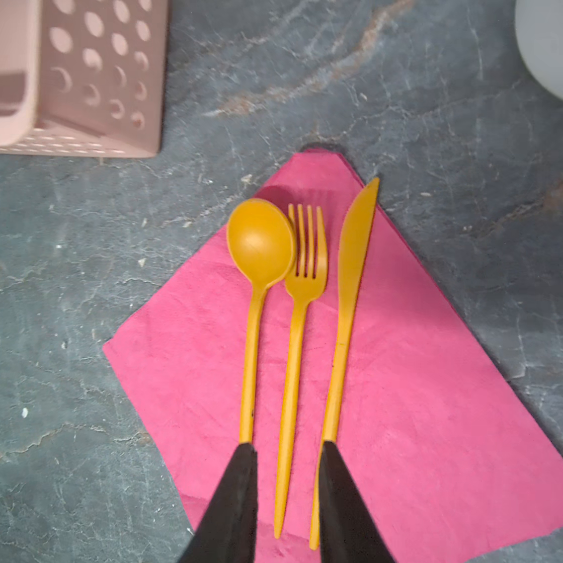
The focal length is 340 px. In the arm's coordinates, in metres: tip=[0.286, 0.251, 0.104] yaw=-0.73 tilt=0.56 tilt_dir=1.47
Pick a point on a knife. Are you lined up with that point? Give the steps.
Knife: pixel (357, 223)
Where the gripper would land: (341, 375)
Error right in the image ≈ 0.008 m
Error up in the image ≈ 0.075 m
Image right, in the arm's axes = (cos(yaw), sin(yaw)) = (cos(-0.73), sin(-0.73)) = (0.745, -0.667)
Image up, in the arm's axes = (-sin(yaw), cos(yaw)) = (0.667, 0.745)
Move = error right × image right + error up × image up = 0.008 × (0.745, -0.667) + 0.075 × (0.667, 0.745) = (0.056, 0.051) m
Goal = tip + move = (0.286, 0.251) + (0.056, 0.051) = (0.342, 0.302) m
Distance to move = √(0.056² + 0.051²) = 0.076 m
Lined up (within 0.02 m)? 0.076 ≥ 0.02, so no
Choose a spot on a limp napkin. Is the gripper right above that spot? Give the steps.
Limp napkin: pixel (466, 482)
Where the gripper would land: (341, 375)
Error right in the image ≈ 0.061 m
Error up in the image ≈ -0.044 m
Image right, in the arm's axes = (cos(yaw), sin(yaw)) = (cos(-0.73), sin(-0.73)) = (0.745, -0.667)
Image up, in the arm's axes = (-sin(yaw), cos(yaw)) = (0.667, 0.745)
Move = error right × image right + error up × image up = 0.061 × (0.745, -0.667) + (-0.044) × (0.667, 0.745) = (0.016, -0.073) m
Goal = tip + move = (0.286, 0.251) + (0.016, -0.073) = (0.302, 0.178) m
Distance to move = √(0.016² + (-0.073)²) = 0.075 m
Lined up (within 0.02 m)? 0.075 ≥ 0.02, so no
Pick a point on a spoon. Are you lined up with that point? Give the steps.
Spoon: pixel (261, 238)
Where the gripper would land: (341, 375)
Error right in the image ≈ -0.039 m
Error up in the image ≈ 0.068 m
Image right, in the arm's axes = (cos(yaw), sin(yaw)) = (cos(-0.73), sin(-0.73)) = (0.745, -0.667)
Image up, in the arm's axes = (-sin(yaw), cos(yaw)) = (0.667, 0.745)
Move = error right × image right + error up × image up = -0.039 × (0.745, -0.667) + 0.068 × (0.667, 0.745) = (0.016, 0.077) m
Goal = tip + move = (0.286, 0.251) + (0.016, 0.077) = (0.302, 0.328) m
Distance to move = √(0.016² + 0.077²) = 0.079 m
Lined up (within 0.02 m)? 0.079 ≥ 0.02, so no
